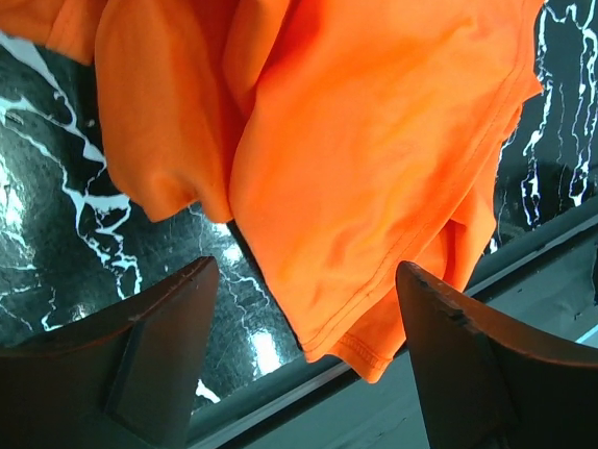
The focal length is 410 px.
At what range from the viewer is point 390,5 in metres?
0.130

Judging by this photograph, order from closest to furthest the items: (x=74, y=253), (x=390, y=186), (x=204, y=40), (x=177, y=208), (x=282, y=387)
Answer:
1. (x=204, y=40)
2. (x=177, y=208)
3. (x=74, y=253)
4. (x=390, y=186)
5. (x=282, y=387)

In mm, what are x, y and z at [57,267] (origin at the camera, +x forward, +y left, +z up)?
(175, 102, -18)

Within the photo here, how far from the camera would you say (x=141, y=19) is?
0.367ft

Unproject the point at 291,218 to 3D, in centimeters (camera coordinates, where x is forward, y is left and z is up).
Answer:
(17.7, 0.3, 0.3)

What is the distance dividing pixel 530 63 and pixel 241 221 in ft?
0.640

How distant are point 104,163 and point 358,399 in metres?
0.227

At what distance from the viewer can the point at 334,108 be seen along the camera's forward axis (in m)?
0.152

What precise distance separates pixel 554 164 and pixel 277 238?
25.1 centimetres

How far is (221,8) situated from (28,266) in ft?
0.425

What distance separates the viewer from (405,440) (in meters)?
0.328

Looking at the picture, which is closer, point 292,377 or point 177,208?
point 177,208

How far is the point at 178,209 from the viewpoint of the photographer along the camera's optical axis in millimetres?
148

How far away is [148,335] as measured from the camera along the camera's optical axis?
0.089 m

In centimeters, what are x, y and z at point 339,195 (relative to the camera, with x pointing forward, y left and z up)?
(18.3, -1.8, 1.3)

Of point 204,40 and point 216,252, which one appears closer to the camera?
point 204,40

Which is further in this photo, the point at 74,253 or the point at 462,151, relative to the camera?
the point at 462,151

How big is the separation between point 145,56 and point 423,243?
0.164 m

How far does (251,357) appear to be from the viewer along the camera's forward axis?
236mm

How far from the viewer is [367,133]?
173mm

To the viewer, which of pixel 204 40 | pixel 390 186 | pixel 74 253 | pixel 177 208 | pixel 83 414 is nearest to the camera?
pixel 83 414

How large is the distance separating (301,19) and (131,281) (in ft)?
0.451

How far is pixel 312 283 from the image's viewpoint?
0.214 metres
